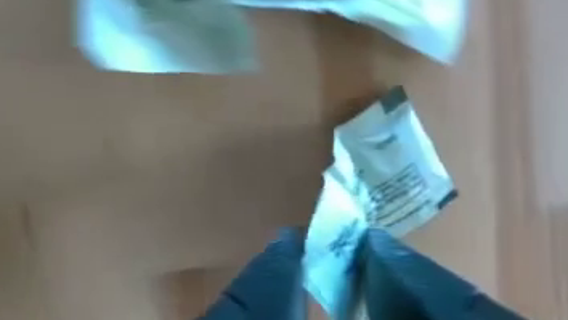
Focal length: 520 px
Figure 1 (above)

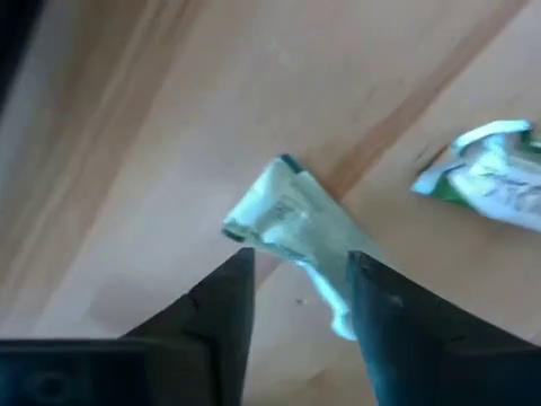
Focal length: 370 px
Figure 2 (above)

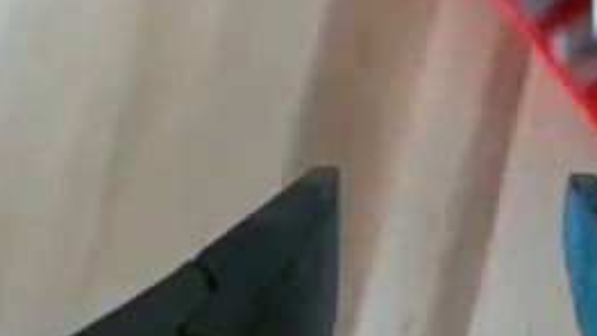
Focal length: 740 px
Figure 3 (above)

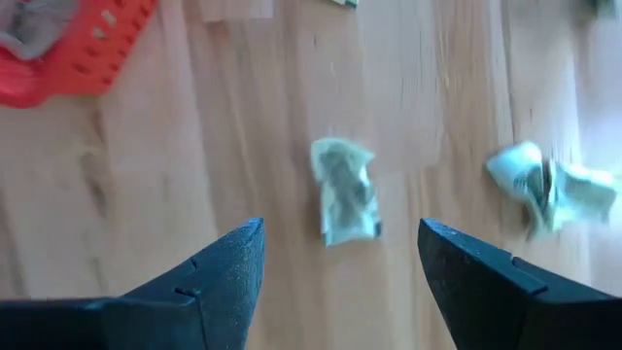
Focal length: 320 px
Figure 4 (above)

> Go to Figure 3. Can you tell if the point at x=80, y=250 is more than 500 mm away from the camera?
Nope
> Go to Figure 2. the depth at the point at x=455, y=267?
The point at x=455, y=267 sits about 118 mm away.
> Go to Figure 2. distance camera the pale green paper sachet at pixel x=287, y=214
Somewhere near 108 mm.
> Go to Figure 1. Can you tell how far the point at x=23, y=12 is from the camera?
It's about 103 mm away.
